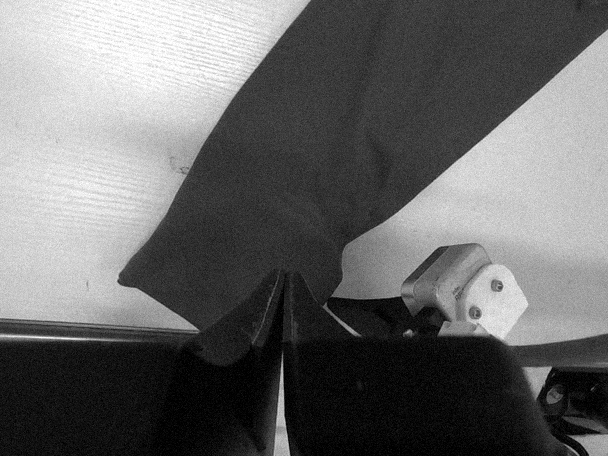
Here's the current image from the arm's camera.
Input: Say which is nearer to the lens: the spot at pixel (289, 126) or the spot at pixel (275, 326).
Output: The spot at pixel (275, 326)
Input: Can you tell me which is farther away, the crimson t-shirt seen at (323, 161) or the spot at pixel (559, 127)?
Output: The spot at pixel (559, 127)
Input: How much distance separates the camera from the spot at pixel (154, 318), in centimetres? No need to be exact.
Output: 31 cm
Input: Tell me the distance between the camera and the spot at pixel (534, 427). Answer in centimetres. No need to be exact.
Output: 3 cm
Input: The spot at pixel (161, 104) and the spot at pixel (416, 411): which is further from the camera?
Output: The spot at pixel (161, 104)
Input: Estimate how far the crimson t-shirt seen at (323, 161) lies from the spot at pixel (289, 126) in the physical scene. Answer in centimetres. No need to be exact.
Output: 4 cm
